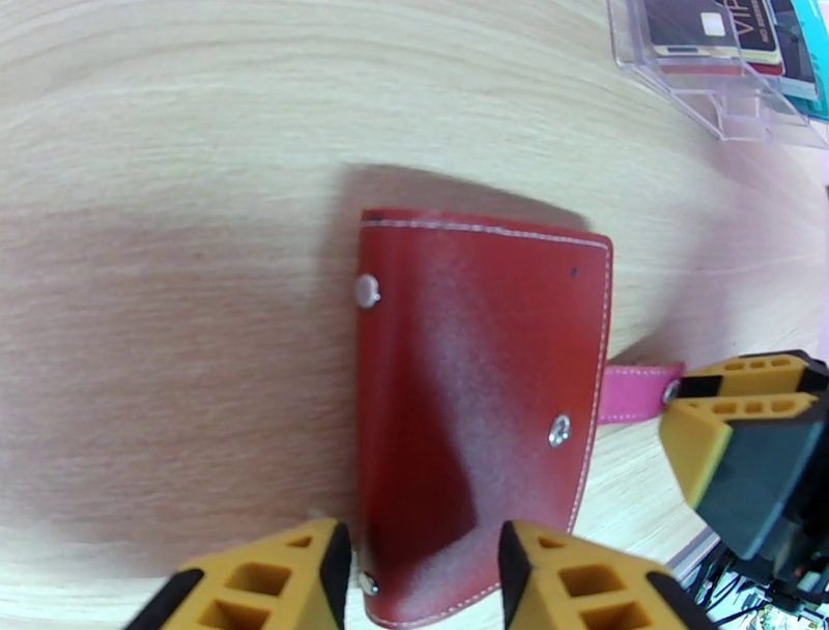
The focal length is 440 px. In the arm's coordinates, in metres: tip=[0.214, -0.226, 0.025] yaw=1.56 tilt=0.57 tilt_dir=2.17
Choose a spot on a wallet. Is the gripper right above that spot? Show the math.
Wallet: at (487, 388)
Going straight down, the gripper lands at: (420, 528)
Gap right in the image ≈ 0.017 m
Gap up in the image ≈ 0.032 m
Image right, in the arm's axes = (cos(yaw), sin(yaw)) = (cos(1.56), sin(1.56)) = (0.011, 1.000)
Image up, in the arm's axes = (-sin(yaw), cos(yaw)) = (-1.000, 0.011)
Move = gap right × image right + gap up × image up = 0.017 × (0.011, 1.000) + 0.032 × (-1.000, 0.011) = (-0.032, 0.017) m
Target = tip + move = (0.214, -0.226) + (-0.032, 0.017) = (0.182, -0.209) m
Distance to move = √((-0.032)² + 0.017²) = 0.036 m
Lined up (within 0.02 m)? 0.036 ≥ 0.02, so no
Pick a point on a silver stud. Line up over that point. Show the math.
Silver stud: at (367, 287)
Going straight down, the gripper lands at: (420, 528)
Gap right in the image ≈ -0.010 m
Gap up in the image ≈ 0.055 m
Image right, in the arm's axes = (cos(yaw), sin(yaw)) = (cos(1.56), sin(1.56)) = (0.011, 1.000)
Image up, in the arm's axes = (-sin(yaw), cos(yaw)) = (-1.000, 0.011)
Move = gap right × image right + gap up × image up = -0.010 × (0.011, 1.000) + 0.055 × (-1.000, 0.011) = (-0.055, -0.009) m
Target = tip + move = (0.214, -0.226) + (-0.055, -0.009) = (0.159, -0.235) m
Distance to move = √((-0.055)² + (-0.009)²) = 0.056 m
Lined up before the move (within 0.02 m)? 0.056 ≥ 0.02, so no
